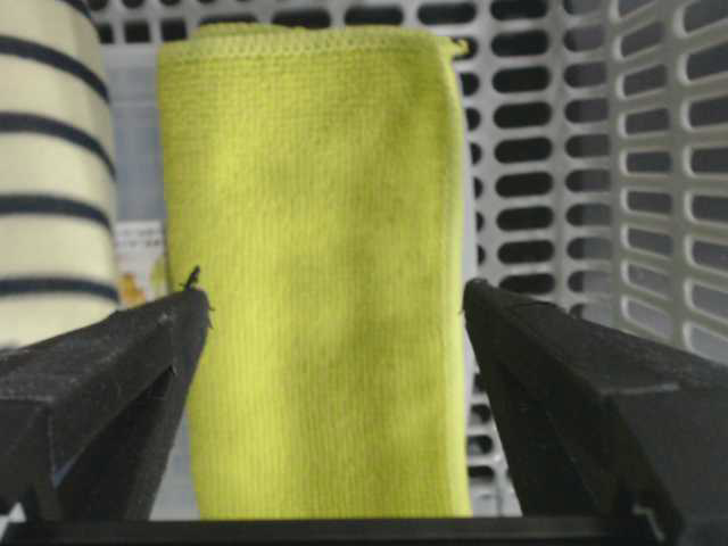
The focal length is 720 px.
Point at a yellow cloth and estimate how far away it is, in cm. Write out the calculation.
Pixel: (319, 263)
Edges: (169, 273), (461, 268)
Size in the image = √((461 - 169)² + (273 - 268)²) = 292 px
True size ≈ 8.4 cm
Depth = focal length · true size / size in the image = 720 · 8.4 / 292 = 20.7 cm
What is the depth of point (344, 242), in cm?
21.0
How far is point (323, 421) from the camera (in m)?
0.213
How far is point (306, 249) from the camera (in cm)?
20.9
